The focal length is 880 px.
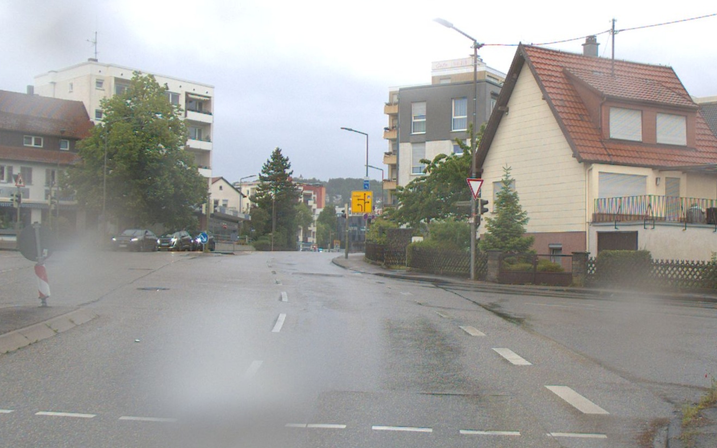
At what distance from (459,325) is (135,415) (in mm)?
8517

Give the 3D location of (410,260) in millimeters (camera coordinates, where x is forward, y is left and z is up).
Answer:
(35890, -2139, -1442)

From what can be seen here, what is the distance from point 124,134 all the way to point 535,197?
43960mm

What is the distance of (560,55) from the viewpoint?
3605 centimetres

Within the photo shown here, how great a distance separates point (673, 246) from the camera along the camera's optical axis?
2979 cm

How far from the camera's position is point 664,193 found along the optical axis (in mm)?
33634

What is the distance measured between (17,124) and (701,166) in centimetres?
6304

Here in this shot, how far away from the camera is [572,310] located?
61.0 feet

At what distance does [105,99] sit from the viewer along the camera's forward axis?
75380mm

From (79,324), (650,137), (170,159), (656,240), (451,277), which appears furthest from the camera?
(170,159)

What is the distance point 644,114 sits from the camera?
3420 cm

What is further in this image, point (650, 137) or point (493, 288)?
point (650, 137)

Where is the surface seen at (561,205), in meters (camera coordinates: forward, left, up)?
(33.62, -7.90, 0.68)

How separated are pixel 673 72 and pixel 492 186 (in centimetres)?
971

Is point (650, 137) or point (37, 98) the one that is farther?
point (37, 98)

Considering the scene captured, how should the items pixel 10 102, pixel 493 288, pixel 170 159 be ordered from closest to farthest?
pixel 493 288 < pixel 170 159 < pixel 10 102

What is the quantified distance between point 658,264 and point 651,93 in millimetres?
11036

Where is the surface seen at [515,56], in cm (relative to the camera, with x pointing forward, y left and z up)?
(3587, -650, 662)

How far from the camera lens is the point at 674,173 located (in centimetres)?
3388

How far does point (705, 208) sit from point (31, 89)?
65.6 metres

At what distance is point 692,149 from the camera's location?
3487 centimetres

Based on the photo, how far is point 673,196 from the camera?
3387 cm
